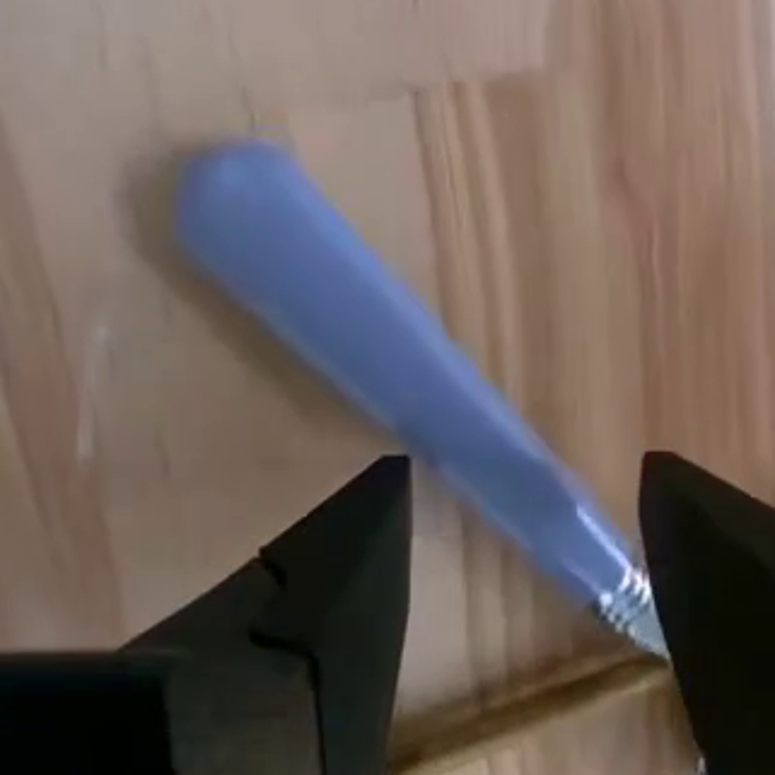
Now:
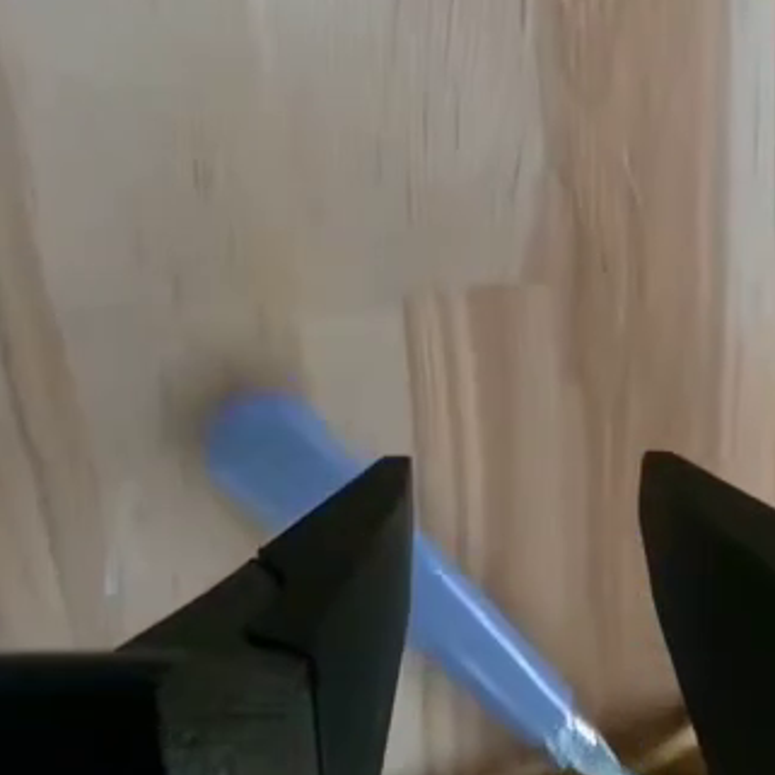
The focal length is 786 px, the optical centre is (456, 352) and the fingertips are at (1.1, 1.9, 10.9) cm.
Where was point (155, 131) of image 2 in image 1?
out of view
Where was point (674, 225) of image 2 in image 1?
[713, 8]
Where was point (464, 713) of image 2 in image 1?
[510, 578]
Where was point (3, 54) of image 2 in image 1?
out of view
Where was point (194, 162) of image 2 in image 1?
out of view
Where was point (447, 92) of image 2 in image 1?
out of view
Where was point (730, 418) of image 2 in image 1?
out of view
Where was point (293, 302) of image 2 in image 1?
[285, 84]
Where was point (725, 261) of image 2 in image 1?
[771, 52]
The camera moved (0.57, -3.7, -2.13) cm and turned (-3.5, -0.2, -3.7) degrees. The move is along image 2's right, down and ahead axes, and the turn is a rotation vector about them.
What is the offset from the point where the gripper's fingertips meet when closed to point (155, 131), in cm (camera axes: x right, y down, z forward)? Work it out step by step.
Match in image 1: out of view, so can't triangulate
Depth by eye ≈ 11.7 cm
Right of the camera = (x - centre x) · depth / focal length = (155 - 456) · 11.7 / 786 = -4.5 cm
Down from the camera = (y - centre y) · depth / focal length = (131 - 352) · 11.7 / 786 = -3.3 cm
From the fingertips = (right, down, depth) - fingertips = (-4.5, -3.3, 11.7) - (1.1, 1.9, 10.9) = (-5.6, -5.2, 0.8) cm
If I closed now, would that point be between the fingertips? no
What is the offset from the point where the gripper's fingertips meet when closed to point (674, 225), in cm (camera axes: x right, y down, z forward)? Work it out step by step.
Match in image 1: (713, 8)
Lens distortion: small
With the camera's turn undone = (713, 8) rotated by (3.5, 0.2, 3.7) degrees = (747, -33)
Shift in y = -33 - 225 = -258 px
Pixels from centre = -33 - 352 = -385 px
Depth = (focal length · move down - pixels from centre · move ahead) / shift = (786 · (-3.7) - (-385) · (-2.13)) / (-258) = (-2908.2 - 820.05) / (-258) = -3728.25 / (-258) = 14.5 cm
Right of the camera = (x - centre x) · depth / focal length = (674 - 456) · 14.5 / 786 = 4.0 cm
Down from the camera = (y - centre y) · depth / focal length = (225 - 352) · 14.5 / 786 = -2.3 cm
From the fingertips = (right, down, depth) - fingertips = (4.0, -2.3, 14.5) - (1.1, 1.9, 10.9) = (2.9, -4.2, 3.6) cm
If I closed now, would that point be between the fingertips? no
